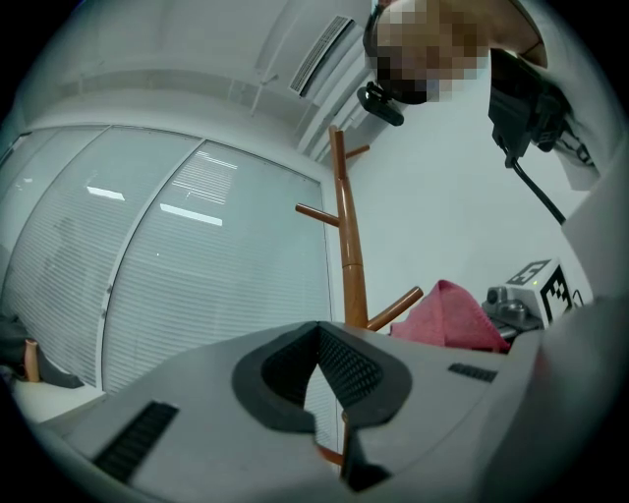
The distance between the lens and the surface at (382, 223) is 92 cm.
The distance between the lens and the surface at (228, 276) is 58 cm.
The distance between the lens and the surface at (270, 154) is 103 cm.
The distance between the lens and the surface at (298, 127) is 131 cm.
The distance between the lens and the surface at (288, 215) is 90 cm.
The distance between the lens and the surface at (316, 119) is 101 cm.
